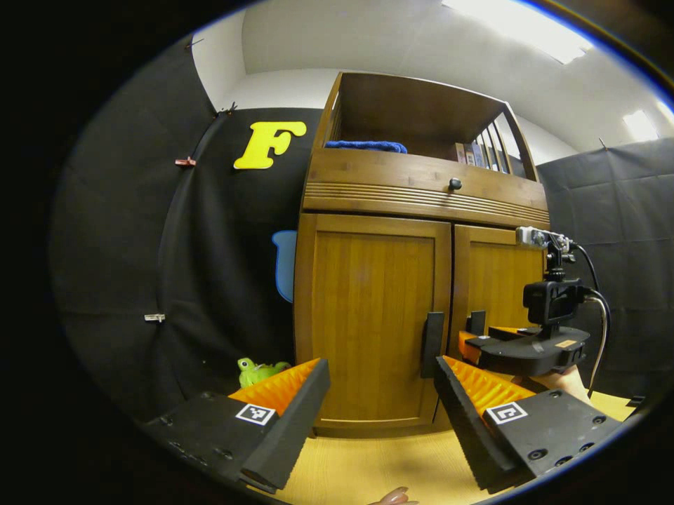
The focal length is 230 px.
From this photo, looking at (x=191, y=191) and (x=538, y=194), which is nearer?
(x=538, y=194)

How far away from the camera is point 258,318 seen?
31.88 inches

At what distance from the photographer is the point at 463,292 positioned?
14.31 inches

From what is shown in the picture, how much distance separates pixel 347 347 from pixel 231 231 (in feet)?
2.272

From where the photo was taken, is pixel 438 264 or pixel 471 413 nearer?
pixel 471 413

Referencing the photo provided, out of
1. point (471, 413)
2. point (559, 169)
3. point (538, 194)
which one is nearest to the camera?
point (471, 413)

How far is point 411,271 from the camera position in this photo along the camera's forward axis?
382mm

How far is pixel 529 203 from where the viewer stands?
14.39 inches

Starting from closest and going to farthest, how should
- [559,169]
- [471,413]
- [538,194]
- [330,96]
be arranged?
[471,413], [538,194], [330,96], [559,169]

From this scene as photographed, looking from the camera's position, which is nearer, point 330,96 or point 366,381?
point 366,381

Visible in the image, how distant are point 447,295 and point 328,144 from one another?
1.497 ft

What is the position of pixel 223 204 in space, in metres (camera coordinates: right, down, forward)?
(-0.478, -0.221, 0.832)

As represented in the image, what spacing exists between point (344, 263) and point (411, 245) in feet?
0.416

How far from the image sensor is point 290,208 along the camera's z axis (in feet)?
2.833

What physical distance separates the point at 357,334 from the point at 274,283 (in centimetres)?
53.0

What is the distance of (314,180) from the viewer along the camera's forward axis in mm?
410

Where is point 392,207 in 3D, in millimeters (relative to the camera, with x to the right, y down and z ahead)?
(99, -93, 393)

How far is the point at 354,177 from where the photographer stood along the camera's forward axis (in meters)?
0.408

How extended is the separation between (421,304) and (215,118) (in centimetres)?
135.1

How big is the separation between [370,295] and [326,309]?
0.268ft

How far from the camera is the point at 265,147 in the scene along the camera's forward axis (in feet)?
2.906

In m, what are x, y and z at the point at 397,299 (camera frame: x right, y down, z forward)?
(0.104, 0.094, 0.379)

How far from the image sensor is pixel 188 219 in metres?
0.788
